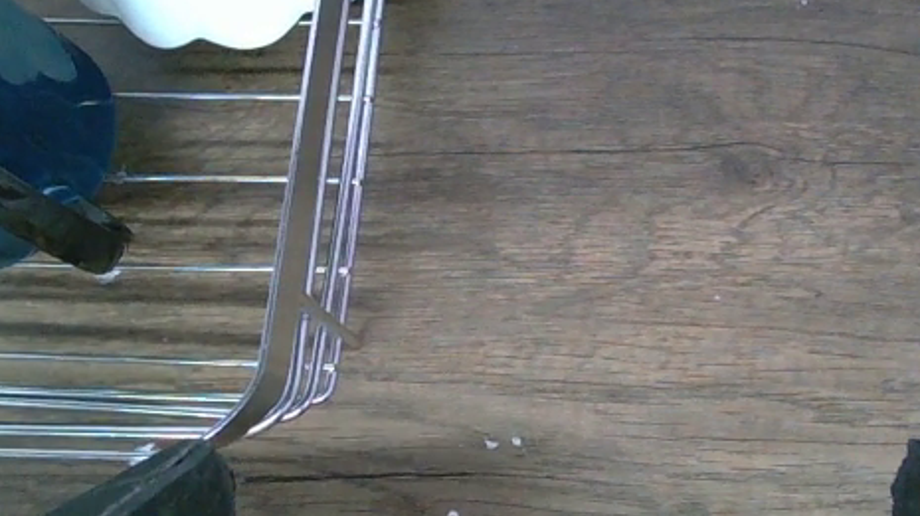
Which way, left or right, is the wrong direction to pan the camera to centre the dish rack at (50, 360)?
right
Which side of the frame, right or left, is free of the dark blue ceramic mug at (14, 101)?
right
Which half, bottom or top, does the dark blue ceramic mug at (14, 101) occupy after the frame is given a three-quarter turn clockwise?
bottom
